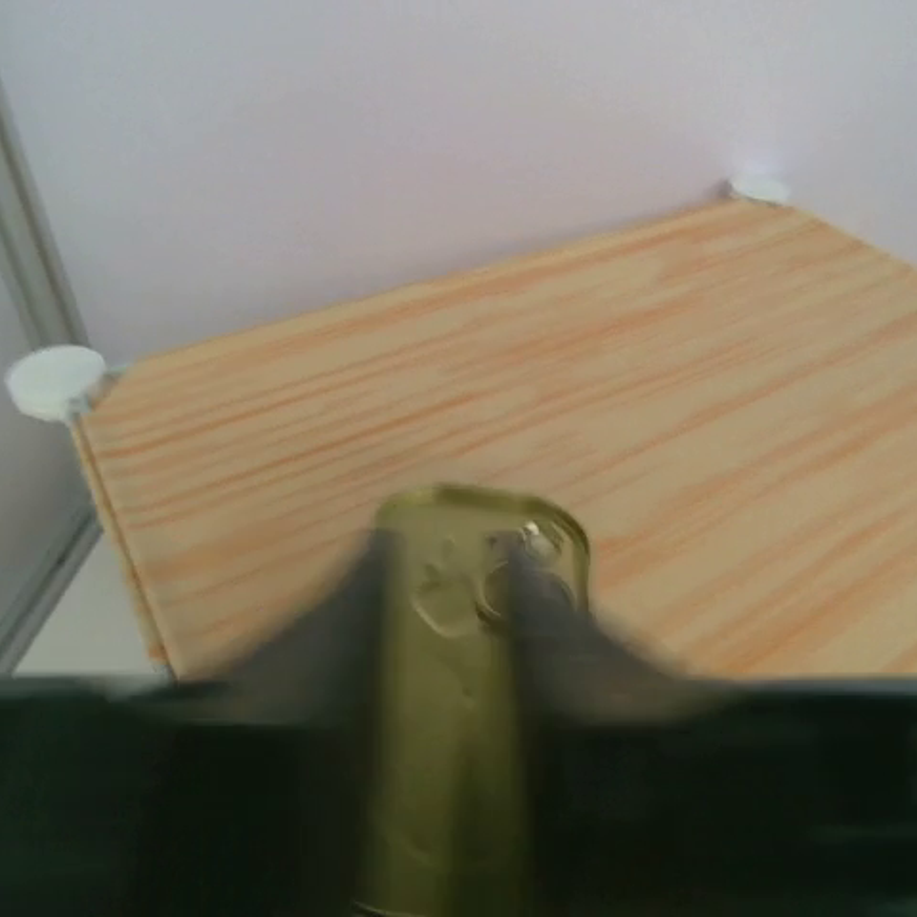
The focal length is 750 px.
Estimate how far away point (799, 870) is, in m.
0.030
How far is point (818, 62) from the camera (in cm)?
41.7
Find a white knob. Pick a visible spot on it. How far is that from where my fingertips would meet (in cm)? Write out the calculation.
Where the fingertips would meet: at (441, 552), depth: about 14.9 cm
White knob: at (46, 383), depth: about 28.3 cm
Ahead = object depth - fingertip depth = 28.3 - 14.9 = 13.4 cm
Right of the fingertips: about -15.3 cm
Down from the fingertips: about -4.8 cm
Total distance = sqrt(ahead^2 + right^2 + down^2) = sqrt(13.4^2 + (-15.3)^2 + (-4.8)^2) = 20.9 cm
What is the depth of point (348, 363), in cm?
31.1
